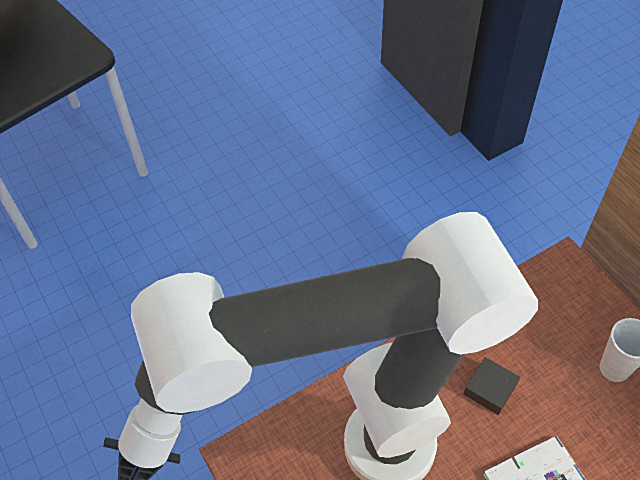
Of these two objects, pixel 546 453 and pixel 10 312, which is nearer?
pixel 546 453

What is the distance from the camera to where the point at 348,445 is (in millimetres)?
1187

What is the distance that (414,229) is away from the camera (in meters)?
2.252

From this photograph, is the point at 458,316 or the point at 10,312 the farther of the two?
the point at 10,312

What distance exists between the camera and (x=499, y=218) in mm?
2266

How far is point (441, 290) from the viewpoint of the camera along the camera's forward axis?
2.731ft

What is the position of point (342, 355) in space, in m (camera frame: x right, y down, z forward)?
(0.058, 0.295, 2.039)

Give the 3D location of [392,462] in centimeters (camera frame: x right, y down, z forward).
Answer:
(10.6, 32.4, 116.3)

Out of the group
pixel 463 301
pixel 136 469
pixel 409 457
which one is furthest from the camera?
pixel 409 457

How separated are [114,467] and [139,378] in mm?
1113

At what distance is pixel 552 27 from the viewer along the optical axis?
203.7cm

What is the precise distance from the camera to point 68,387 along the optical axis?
79.10 inches

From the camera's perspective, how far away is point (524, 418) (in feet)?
4.069

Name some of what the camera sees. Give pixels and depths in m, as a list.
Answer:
- box (491, 385): 1.242 m

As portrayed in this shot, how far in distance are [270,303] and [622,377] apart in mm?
678

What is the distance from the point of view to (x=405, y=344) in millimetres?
939

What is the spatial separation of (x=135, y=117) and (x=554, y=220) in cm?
131.7

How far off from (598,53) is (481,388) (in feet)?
5.764
